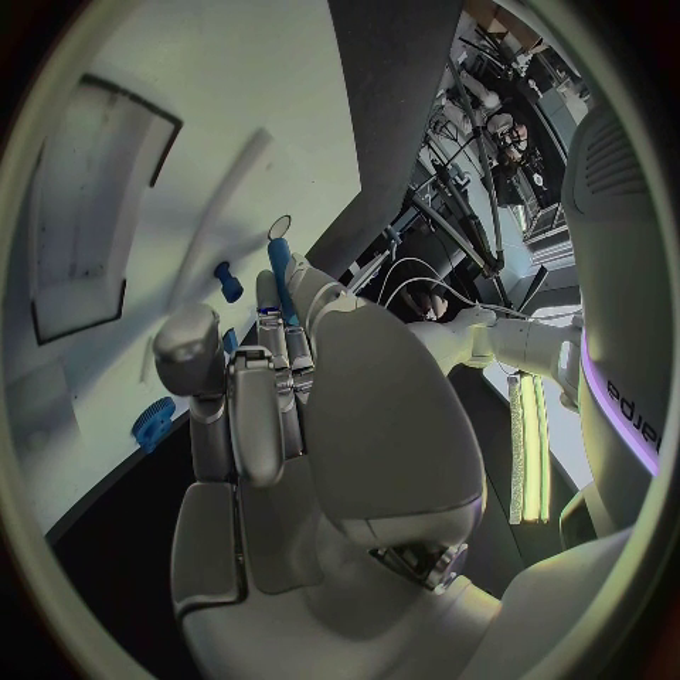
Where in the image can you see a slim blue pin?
[282, 278]

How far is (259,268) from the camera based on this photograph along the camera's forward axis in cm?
16.6

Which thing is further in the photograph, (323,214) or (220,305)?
(323,214)

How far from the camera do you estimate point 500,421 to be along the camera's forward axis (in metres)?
1.468

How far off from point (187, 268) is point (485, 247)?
0.765 m

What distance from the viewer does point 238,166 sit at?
74 mm

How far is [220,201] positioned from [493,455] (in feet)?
7.148

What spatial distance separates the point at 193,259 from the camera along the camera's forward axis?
0.296 ft

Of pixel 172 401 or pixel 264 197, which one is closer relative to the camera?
pixel 264 197

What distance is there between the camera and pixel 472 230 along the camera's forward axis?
0.522 m

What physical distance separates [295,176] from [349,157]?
68 mm

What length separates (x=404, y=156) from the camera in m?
0.224

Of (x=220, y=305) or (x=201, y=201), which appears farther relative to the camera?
(x=220, y=305)

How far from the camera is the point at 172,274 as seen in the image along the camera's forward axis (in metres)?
0.085

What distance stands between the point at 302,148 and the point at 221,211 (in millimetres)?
62

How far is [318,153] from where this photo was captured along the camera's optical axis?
113 millimetres

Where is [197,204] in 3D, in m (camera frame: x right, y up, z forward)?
(-0.069, 0.054, 0.071)

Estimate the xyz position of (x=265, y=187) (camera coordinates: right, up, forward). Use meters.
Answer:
(-0.042, 0.074, 0.097)
